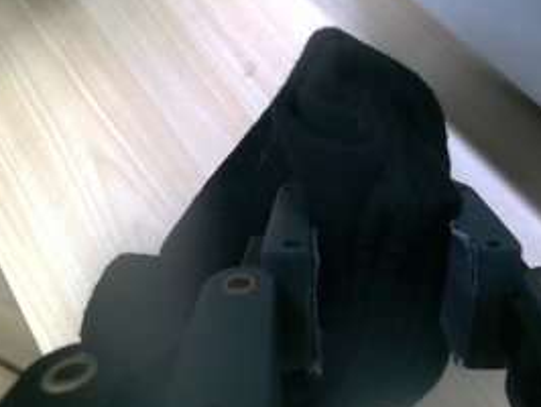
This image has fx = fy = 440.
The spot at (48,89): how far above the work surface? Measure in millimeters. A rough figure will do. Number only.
0
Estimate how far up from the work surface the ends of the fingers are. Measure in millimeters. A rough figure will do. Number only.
48
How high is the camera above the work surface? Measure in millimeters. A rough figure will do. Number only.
158
